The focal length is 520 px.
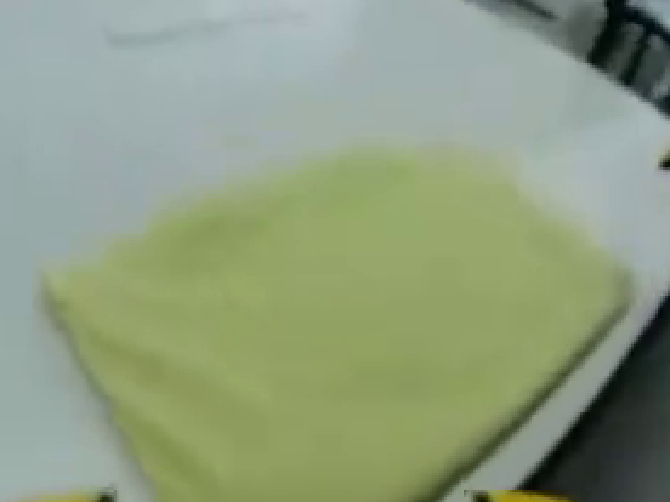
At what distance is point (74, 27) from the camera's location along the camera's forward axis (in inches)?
21.84

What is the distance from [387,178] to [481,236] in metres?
0.09

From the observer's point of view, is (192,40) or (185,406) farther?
(192,40)

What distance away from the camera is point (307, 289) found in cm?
30.0

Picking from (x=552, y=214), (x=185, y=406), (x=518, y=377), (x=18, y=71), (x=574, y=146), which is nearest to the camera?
(x=185, y=406)

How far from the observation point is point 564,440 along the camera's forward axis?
275mm

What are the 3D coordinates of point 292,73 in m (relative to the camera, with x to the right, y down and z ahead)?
(-0.043, -0.189, 0.525)

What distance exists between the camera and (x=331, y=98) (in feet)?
1.64

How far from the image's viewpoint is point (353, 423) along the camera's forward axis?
245mm

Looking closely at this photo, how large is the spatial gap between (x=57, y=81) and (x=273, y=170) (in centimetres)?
26.5

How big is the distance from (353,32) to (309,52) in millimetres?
111

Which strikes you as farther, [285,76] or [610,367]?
[285,76]

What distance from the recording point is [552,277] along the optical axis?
0.35 meters

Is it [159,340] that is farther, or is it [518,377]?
[518,377]

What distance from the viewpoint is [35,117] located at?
394mm

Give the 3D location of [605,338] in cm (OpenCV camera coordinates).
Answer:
(19.5, 5.9, 32.9)

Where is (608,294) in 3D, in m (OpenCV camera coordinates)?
(0.207, 0.030, 0.349)

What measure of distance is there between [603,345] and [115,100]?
454mm

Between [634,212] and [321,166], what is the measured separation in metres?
0.33

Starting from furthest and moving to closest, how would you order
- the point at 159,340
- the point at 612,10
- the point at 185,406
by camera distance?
the point at 612,10, the point at 159,340, the point at 185,406

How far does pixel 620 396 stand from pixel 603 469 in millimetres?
64

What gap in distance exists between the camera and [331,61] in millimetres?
568

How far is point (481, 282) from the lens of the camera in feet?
1.09
